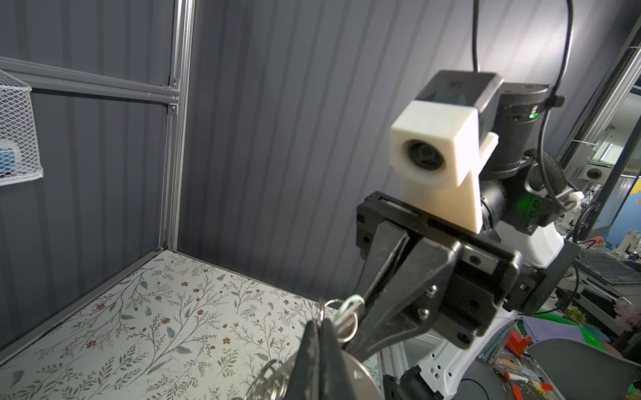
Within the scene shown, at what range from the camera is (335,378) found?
0.214ft

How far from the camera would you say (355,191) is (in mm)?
677

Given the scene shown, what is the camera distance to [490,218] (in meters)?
0.20

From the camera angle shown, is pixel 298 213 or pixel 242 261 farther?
pixel 242 261

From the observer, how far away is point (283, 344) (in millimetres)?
582

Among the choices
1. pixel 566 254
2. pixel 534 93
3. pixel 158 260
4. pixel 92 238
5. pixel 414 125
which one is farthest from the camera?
pixel 158 260

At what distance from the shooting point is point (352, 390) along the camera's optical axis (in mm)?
63

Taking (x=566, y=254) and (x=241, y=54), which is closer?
(x=566, y=254)

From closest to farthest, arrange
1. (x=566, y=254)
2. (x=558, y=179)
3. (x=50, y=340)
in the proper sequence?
(x=558, y=179) < (x=566, y=254) < (x=50, y=340)

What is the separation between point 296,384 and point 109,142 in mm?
664

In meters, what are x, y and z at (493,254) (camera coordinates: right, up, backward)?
(0.101, -0.030, -0.137)

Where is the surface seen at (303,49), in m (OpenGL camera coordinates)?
(-0.045, 0.353, -0.584)

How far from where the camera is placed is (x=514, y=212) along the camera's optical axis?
0.768 ft

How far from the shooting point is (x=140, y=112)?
1.842ft

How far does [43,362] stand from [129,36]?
61.1 centimetres

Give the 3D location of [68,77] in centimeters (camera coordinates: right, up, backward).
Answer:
(-43.2, 19.6, -39.2)

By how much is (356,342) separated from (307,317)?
2.041ft

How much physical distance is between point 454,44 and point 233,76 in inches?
21.75

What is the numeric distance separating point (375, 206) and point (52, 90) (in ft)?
1.85

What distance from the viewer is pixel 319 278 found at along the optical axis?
2.554ft

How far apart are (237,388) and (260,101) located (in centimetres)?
63.0

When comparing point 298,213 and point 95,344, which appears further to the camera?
point 298,213

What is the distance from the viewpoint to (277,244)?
0.76m
